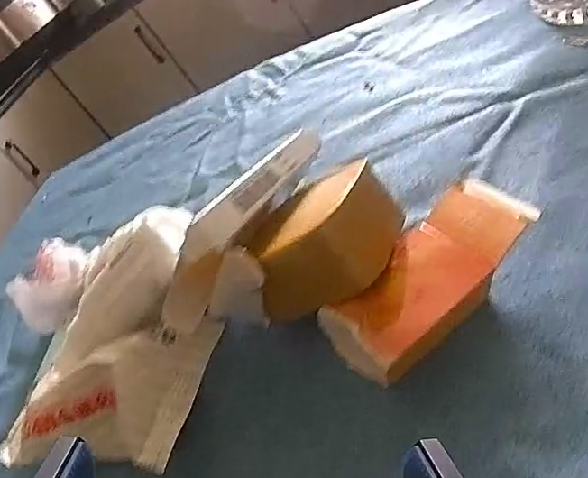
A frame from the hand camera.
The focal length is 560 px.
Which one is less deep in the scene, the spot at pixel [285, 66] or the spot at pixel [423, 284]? The spot at pixel [423, 284]
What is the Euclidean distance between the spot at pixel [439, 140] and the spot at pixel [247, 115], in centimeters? Roughly 20.0 cm
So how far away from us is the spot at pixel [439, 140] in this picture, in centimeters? Roughly 29.6 cm
